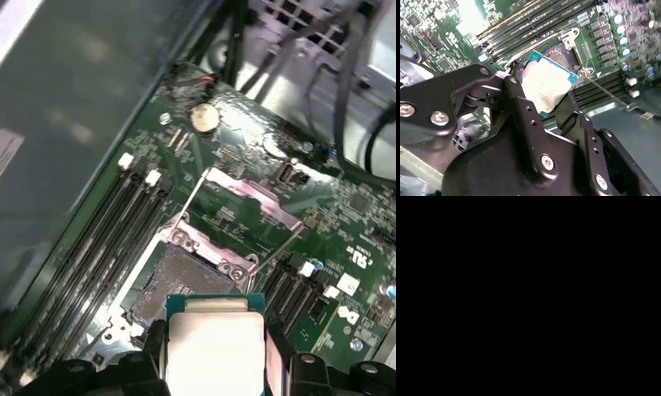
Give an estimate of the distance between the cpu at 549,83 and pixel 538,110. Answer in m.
0.031
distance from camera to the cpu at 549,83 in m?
0.145
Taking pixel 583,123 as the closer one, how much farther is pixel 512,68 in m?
0.030
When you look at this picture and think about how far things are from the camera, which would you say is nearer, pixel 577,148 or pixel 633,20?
pixel 577,148
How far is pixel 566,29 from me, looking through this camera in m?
0.188
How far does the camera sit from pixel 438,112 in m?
0.065
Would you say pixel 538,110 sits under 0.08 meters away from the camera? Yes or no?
no
